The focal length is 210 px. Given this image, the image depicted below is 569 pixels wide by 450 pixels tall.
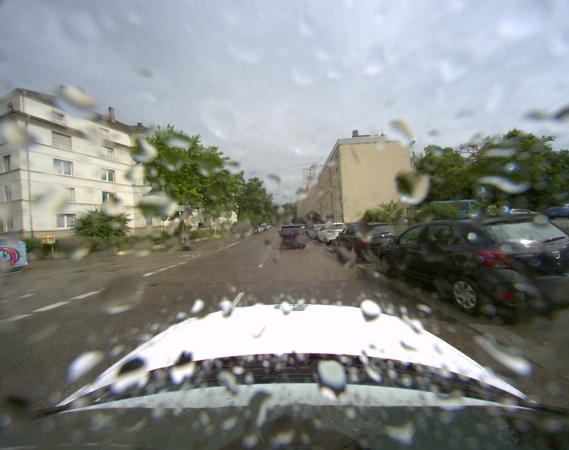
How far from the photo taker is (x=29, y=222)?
21.4m

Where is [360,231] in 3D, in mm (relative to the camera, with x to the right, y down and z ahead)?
(2787, 284, 8234)

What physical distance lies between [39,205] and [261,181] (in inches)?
1353

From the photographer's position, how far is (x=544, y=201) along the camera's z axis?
31.8 metres

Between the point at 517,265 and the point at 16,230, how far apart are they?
36.0m

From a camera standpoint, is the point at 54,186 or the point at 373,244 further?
the point at 54,186

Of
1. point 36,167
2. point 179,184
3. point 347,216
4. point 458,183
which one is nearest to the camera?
point 458,183

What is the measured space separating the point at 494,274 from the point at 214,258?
986 cm

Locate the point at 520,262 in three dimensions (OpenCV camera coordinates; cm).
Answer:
(323, 53, 297)

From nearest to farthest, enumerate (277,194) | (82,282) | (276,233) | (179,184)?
(82,282) → (276,233) → (179,184) → (277,194)

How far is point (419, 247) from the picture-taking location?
4.50 metres

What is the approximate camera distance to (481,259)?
310 centimetres

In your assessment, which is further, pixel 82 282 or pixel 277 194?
pixel 277 194

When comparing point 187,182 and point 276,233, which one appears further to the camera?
point 187,182

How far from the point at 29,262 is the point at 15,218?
66.8 feet

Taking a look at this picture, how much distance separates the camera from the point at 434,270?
4.08 metres

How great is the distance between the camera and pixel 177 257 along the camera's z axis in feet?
38.3

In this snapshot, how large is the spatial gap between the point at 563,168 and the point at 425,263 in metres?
45.7

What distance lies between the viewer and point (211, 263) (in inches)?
350

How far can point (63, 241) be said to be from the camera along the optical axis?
43.4 ft

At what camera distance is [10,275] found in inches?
351

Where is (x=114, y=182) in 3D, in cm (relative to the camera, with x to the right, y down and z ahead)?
(-2376, -549, 2903)

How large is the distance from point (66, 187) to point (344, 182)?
3793 cm
